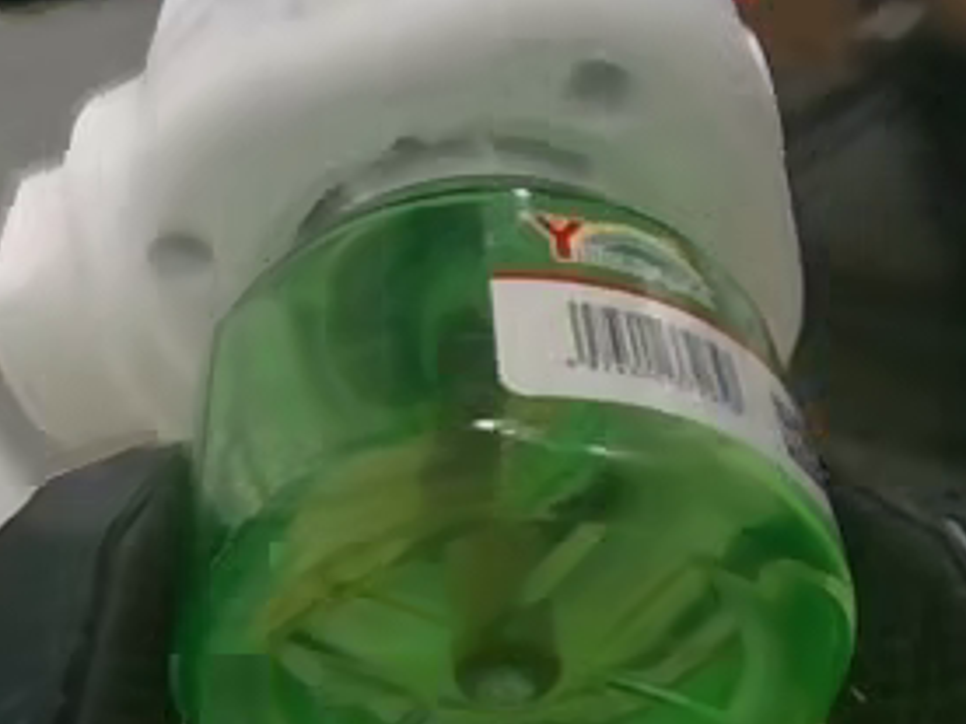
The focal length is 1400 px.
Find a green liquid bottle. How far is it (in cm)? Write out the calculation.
Location: (526, 603)
Edge pixels: (200, 489), (840, 555)
Size in the image = √((840 - 200)² + (555 - 489)²) = 643 px
Real size ≈ 3.8 cm
Distance from the camera = focal length · real size / size in the image = 1400 · 3.8 / 643 = 8.3 cm
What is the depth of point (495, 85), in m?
0.10
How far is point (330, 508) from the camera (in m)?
0.08
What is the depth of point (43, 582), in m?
0.08
